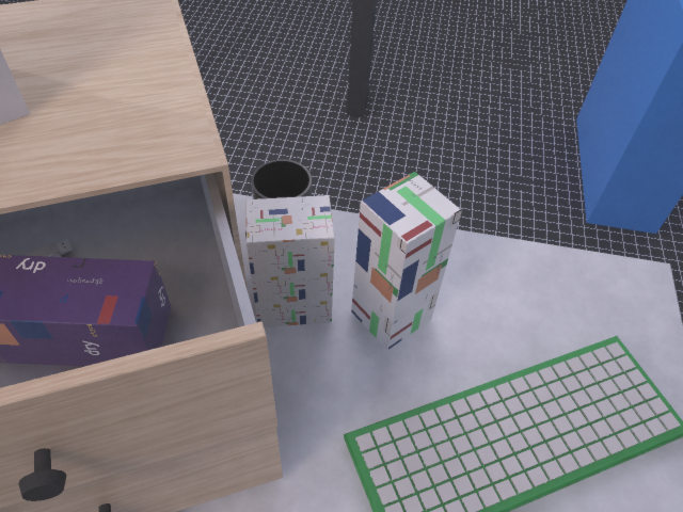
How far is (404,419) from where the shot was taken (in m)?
0.64

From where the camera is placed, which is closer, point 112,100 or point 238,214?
point 112,100

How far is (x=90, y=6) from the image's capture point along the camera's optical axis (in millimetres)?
597

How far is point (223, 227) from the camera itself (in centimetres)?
46.6

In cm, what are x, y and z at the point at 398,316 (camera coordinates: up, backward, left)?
(-6.7, -66.4, -6.4)

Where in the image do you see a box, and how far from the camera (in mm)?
(401, 257), 578 mm

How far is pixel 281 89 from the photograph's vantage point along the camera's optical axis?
231.5 cm

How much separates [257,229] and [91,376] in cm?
28.4

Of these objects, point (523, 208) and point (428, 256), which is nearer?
point (428, 256)

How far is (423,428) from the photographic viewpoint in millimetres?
638

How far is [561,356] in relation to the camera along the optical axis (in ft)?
2.30

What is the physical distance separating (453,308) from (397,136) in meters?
1.50

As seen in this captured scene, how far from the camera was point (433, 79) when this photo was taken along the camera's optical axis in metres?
2.39

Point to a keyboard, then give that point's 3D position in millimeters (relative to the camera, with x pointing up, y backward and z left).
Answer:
[515,435], at (-192, -636, -187)

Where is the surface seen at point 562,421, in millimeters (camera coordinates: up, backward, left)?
(-181, -648, -241)

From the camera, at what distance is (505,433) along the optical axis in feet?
2.09

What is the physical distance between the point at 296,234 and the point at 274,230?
0.02 meters

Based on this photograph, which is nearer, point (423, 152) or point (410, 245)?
point (410, 245)

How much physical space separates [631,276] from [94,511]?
695 mm
